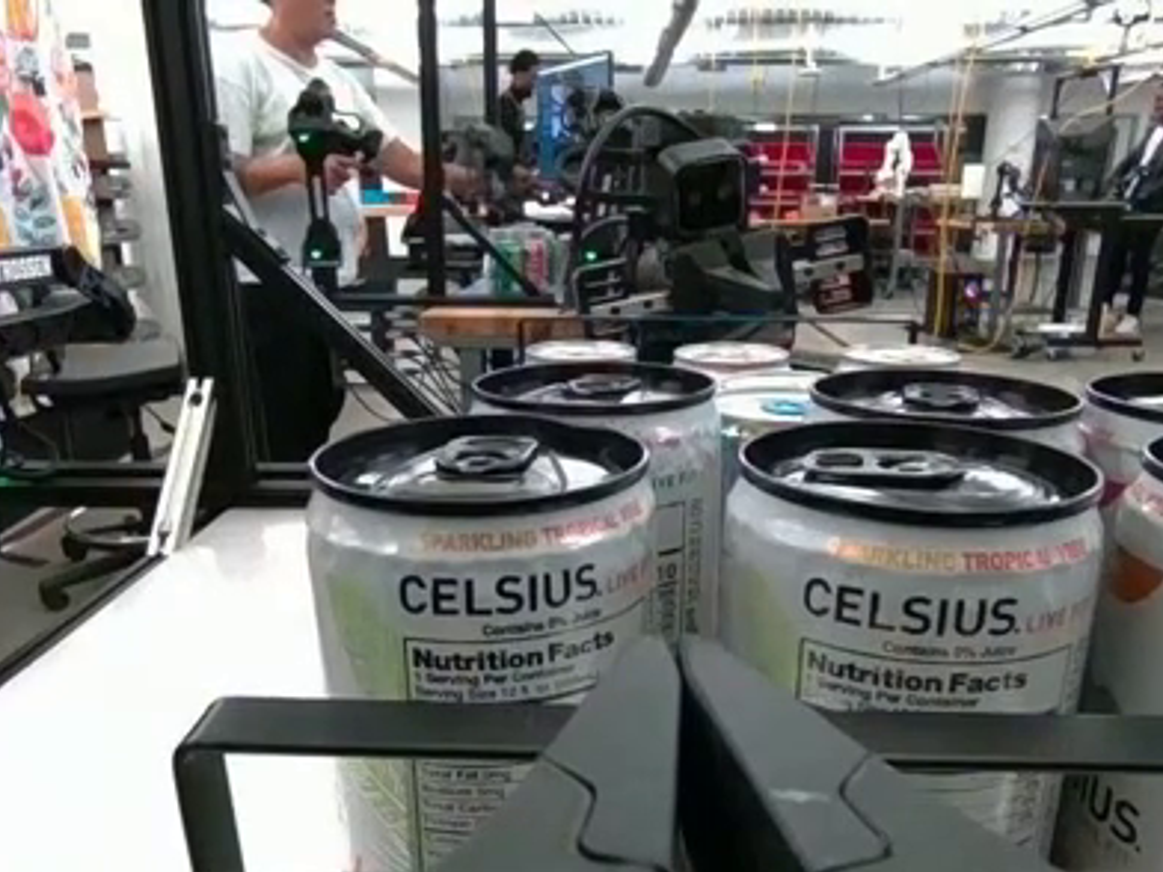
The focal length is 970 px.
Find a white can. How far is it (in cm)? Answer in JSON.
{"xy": [912, 532], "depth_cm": 13.3}
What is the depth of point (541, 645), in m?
0.137
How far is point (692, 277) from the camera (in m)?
0.537
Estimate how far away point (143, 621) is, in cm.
60.3
